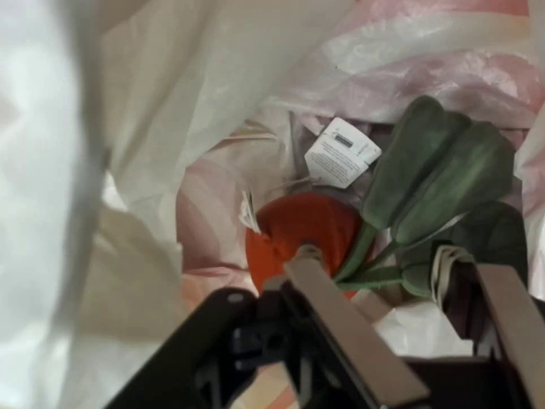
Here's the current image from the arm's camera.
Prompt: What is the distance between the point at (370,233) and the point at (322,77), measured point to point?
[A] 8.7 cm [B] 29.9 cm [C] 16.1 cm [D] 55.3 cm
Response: [A] 8.7 cm

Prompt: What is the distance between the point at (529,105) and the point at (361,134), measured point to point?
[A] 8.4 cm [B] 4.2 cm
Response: [A] 8.4 cm

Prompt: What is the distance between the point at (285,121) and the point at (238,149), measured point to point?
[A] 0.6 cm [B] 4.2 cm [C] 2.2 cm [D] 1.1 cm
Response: [B] 4.2 cm

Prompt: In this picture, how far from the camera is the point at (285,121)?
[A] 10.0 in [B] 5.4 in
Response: [A] 10.0 in

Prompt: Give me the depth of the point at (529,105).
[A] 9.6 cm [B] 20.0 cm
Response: [B] 20.0 cm

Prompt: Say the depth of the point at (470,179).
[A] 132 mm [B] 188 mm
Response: [B] 188 mm

